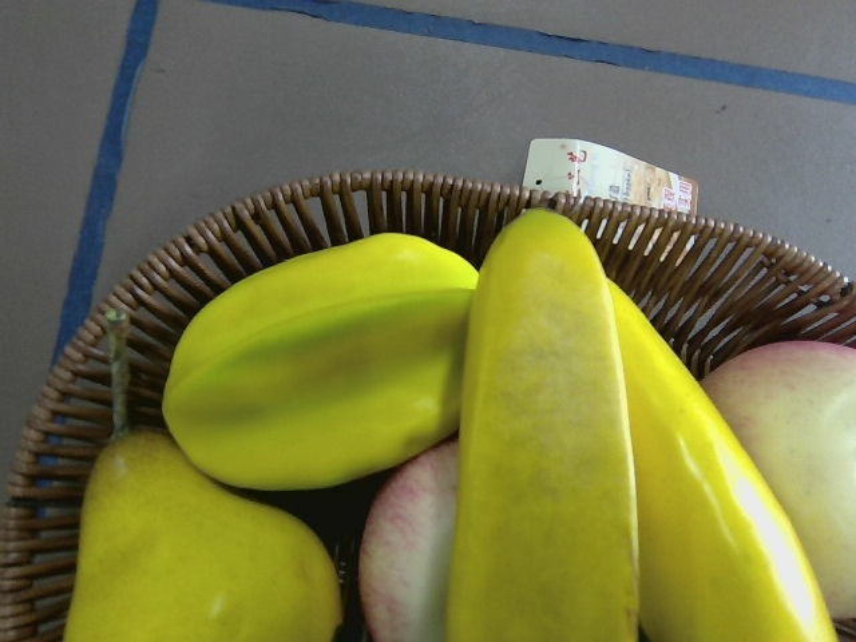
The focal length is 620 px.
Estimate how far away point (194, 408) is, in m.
0.168
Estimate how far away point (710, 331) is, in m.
0.233
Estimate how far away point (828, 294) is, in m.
0.212
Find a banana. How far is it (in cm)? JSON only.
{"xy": [545, 569], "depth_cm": 11.4}
